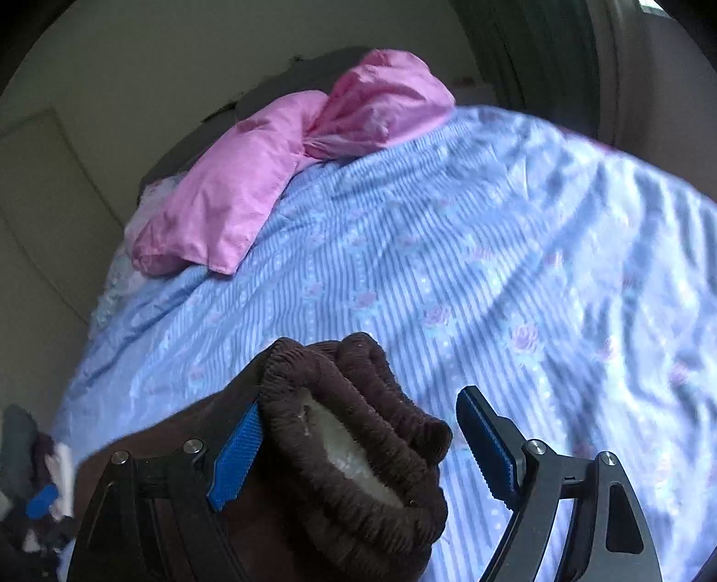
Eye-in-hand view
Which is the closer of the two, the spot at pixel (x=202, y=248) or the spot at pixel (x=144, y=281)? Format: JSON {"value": "spot at pixel (x=202, y=248)"}
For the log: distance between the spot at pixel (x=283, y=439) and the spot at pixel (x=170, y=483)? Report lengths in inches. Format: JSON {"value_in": 1.7}
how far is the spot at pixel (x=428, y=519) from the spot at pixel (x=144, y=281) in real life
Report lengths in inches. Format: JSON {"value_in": 27.8}
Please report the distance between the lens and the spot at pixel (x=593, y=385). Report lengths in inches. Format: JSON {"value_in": 4.6}
